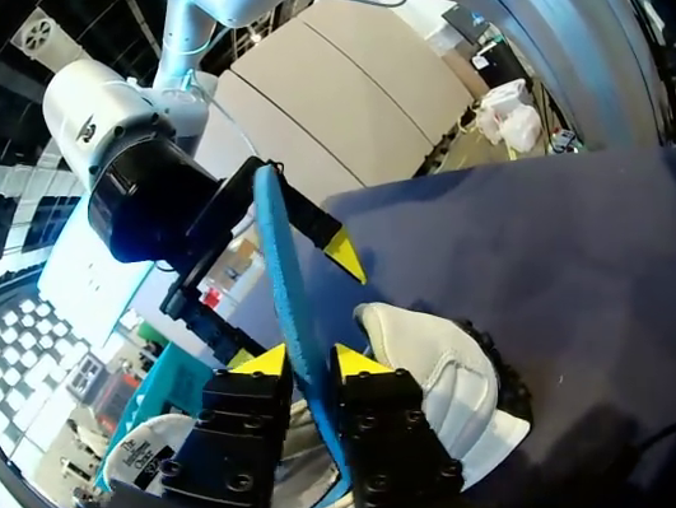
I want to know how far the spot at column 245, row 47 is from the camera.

about 3.955 m

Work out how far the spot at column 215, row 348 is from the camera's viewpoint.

about 0.168 m

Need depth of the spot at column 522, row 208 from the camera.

about 0.228 m

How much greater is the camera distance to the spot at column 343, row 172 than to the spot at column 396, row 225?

about 1.747 m

